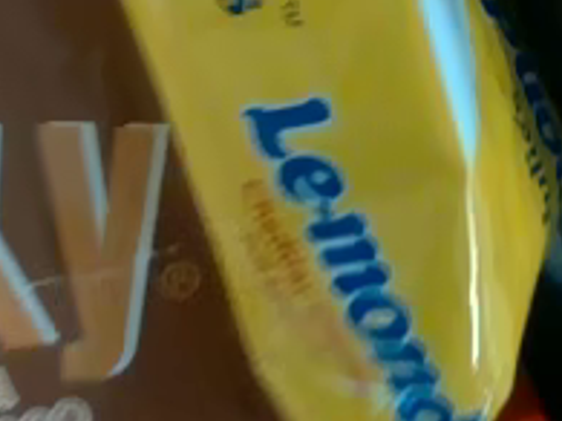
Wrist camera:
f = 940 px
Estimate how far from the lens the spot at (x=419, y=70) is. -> 75 millimeters
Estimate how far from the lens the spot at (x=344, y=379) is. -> 83 millimeters
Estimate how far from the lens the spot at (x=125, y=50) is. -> 88 millimeters
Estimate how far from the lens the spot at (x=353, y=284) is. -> 80 millimeters
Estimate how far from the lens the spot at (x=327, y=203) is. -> 79 millimeters
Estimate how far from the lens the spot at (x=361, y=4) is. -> 75 millimeters
